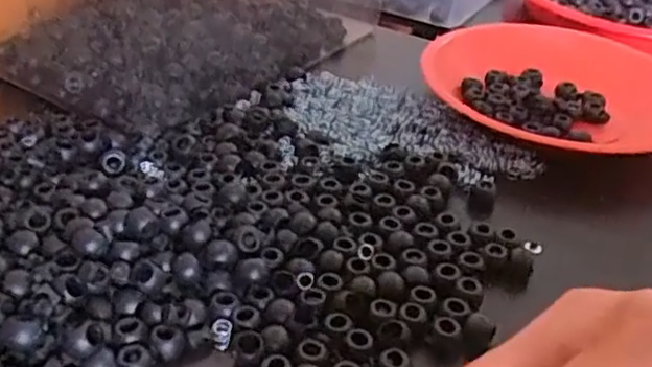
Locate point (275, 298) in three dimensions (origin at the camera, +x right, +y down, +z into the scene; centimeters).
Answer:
(-2.3, 5.3, 30.6)

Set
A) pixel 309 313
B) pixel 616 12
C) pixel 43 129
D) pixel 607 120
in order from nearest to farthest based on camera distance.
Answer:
pixel 309 313, pixel 43 129, pixel 607 120, pixel 616 12

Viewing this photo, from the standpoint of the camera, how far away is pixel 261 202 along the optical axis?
36.4cm

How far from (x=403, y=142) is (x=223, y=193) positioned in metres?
0.128

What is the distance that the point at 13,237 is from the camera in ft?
1.019

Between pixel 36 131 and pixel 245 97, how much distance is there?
0.446 ft

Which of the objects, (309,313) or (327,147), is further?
(327,147)

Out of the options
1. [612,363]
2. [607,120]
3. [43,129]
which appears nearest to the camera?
[612,363]

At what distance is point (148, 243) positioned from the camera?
1.063ft

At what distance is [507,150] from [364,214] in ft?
0.419

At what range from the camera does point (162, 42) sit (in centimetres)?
47.8

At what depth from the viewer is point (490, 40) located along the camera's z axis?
0.535 metres

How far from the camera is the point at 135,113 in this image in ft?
1.403

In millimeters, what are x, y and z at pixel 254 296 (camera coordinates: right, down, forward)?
(-33, 52, 307)

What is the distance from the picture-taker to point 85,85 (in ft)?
1.459

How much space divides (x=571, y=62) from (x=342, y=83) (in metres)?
0.181

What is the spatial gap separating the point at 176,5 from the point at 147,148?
0.522ft

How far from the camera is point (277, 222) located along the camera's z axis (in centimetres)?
34.9

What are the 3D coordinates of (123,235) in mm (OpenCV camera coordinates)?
(-97, 25, 322)

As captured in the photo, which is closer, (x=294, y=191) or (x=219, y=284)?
(x=219, y=284)

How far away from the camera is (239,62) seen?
1.620 feet

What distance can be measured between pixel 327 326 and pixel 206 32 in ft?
0.940

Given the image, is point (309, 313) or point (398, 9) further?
point (398, 9)
